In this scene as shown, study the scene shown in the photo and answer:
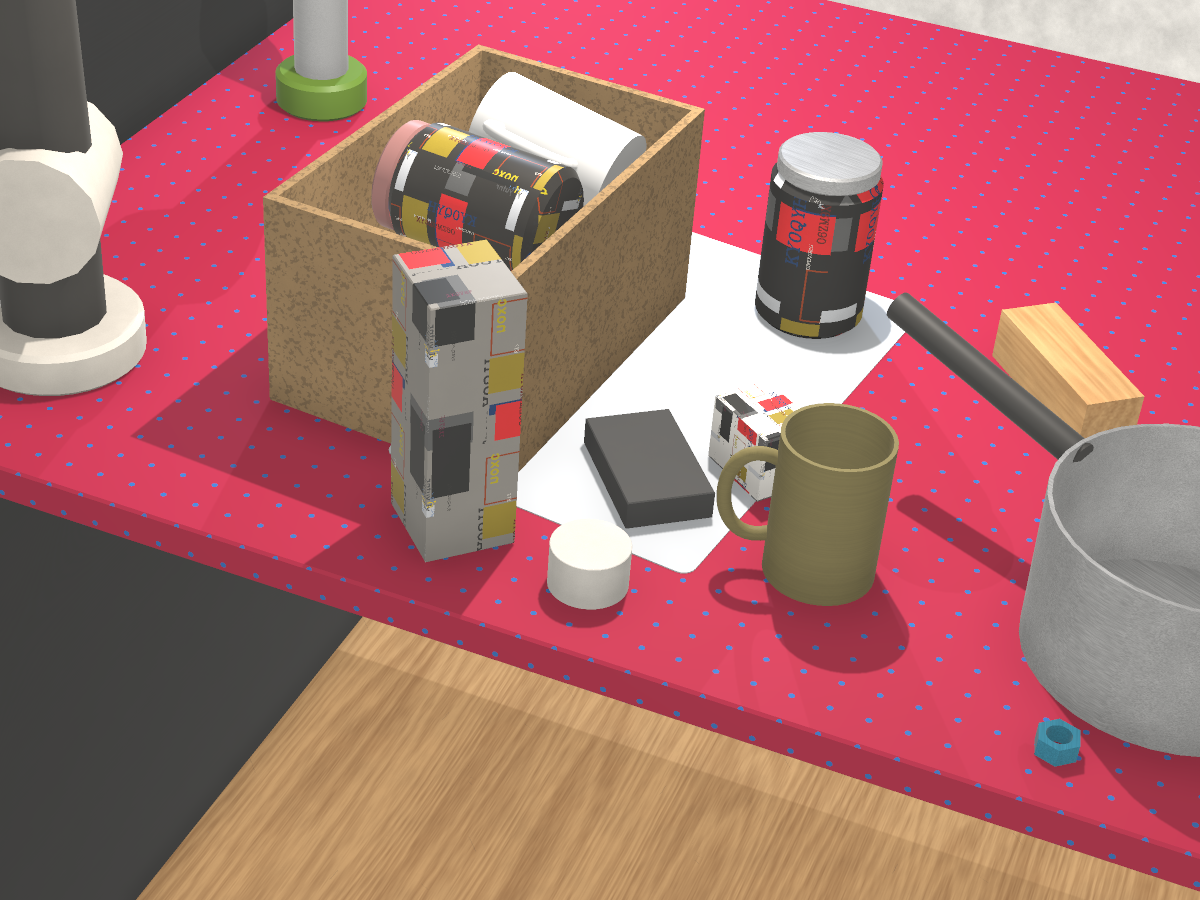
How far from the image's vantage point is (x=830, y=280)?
63.36 inches

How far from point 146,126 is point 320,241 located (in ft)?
1.68

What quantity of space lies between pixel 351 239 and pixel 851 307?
17.01 inches

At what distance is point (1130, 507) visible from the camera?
4.626 feet

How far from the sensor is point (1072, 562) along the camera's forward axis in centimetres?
126.6

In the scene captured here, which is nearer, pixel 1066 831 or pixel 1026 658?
pixel 1066 831

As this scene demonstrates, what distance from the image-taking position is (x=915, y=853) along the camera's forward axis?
2.43m

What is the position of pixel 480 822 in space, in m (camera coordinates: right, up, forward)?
(-0.140, -0.437, 2.425)

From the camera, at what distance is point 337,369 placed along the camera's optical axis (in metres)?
1.48

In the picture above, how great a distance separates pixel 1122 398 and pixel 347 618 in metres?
1.36

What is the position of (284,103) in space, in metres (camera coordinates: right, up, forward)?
(-0.289, 0.318, 1.896)

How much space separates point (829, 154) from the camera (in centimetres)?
159.4

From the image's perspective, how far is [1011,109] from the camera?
2011 mm

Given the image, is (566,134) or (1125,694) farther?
(566,134)

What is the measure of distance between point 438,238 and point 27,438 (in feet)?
1.07

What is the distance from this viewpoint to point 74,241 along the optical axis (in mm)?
1450

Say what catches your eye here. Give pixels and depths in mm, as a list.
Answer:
- jar (471,191): 1453 mm
- box (456,397): 1318 mm

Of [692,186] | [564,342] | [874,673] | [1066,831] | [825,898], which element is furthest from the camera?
[825,898]
